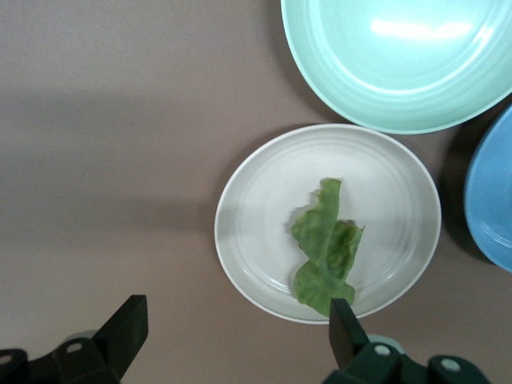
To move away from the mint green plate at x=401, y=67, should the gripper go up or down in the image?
Down.
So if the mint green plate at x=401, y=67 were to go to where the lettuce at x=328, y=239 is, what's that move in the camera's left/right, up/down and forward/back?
Left by 5.3 centimeters, down by 13.6 centimeters, forward by 1.7 centimeters.
